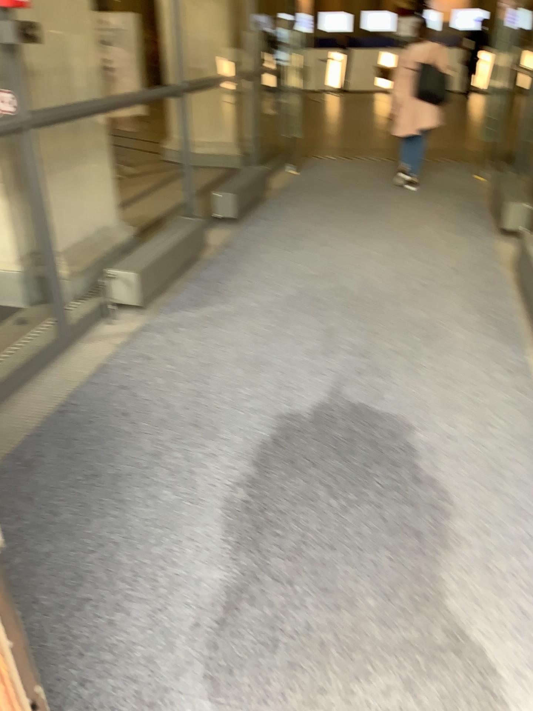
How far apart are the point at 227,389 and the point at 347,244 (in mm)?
2350

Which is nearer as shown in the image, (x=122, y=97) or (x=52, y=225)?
(x=122, y=97)

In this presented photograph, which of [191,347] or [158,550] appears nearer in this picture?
[158,550]

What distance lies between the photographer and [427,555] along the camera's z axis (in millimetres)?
1893

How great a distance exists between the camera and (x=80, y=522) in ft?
6.67

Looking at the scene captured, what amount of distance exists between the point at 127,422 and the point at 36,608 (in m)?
0.95

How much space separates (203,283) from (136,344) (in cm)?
96

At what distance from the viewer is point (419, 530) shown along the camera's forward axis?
6.53 ft

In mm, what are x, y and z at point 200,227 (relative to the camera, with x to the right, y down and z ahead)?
(-497, -923, 4324)

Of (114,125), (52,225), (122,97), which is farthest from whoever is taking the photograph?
(114,125)

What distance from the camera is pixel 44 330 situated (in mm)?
3381

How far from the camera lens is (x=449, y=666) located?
156 cm

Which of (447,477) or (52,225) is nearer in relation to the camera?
(447,477)

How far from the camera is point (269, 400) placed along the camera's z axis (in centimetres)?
272

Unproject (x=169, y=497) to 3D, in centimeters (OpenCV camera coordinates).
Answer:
(-36, 52, 215)

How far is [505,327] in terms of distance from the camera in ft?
11.2

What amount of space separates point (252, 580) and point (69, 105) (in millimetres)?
2456

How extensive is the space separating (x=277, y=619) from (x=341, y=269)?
294 cm

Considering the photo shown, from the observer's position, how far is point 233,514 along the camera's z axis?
207 centimetres

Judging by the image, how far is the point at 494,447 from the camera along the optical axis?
2.39m

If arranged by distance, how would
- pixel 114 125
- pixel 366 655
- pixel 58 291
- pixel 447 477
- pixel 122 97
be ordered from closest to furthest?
pixel 366 655, pixel 447 477, pixel 58 291, pixel 122 97, pixel 114 125

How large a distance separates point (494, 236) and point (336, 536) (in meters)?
3.80

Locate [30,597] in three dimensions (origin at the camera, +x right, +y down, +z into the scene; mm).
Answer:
(-712, 731, 1767)
